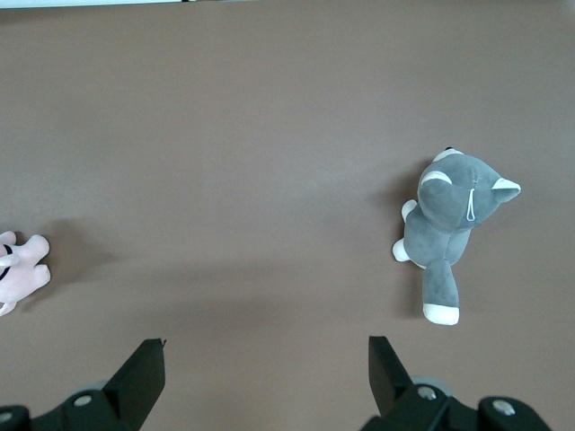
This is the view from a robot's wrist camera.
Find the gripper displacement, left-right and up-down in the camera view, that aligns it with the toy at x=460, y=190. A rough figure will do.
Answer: right by 25 cm / up by 6 cm
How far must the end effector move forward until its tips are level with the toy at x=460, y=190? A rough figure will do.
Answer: roughly 33 cm
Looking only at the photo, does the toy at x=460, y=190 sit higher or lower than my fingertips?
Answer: higher
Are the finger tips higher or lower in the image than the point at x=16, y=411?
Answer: higher
